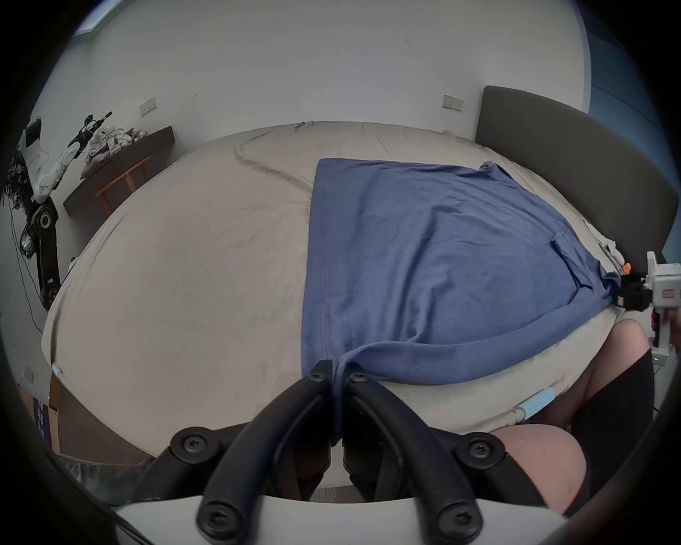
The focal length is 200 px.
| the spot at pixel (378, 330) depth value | 167 mm. |
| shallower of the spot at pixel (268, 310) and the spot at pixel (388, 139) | The spot at pixel (268, 310). |
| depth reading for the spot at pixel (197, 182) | 428 mm. |
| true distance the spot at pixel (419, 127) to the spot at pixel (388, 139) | 750 mm. |
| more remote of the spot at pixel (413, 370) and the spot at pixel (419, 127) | The spot at pixel (419, 127). |
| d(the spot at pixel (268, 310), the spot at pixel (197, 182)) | 498 mm. |
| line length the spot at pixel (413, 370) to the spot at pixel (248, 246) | 231 mm. |
